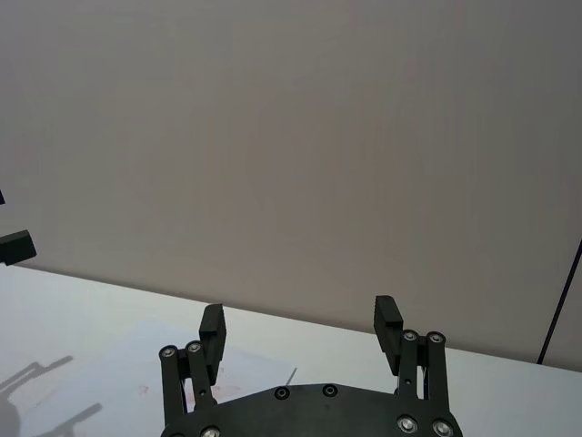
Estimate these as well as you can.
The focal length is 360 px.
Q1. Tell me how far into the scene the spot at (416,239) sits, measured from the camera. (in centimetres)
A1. Its depth is about 41.0 centimetres.

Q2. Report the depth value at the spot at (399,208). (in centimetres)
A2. The camera is 40.0 centimetres from the spot at (399,208).

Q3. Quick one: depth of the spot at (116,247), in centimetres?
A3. Around 52.7 centimetres.

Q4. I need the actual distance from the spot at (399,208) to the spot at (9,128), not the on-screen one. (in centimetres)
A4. The distance is about 53.6 centimetres.

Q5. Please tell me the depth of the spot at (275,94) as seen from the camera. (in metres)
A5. Its depth is about 0.386 metres.

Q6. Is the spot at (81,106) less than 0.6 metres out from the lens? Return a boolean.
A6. true

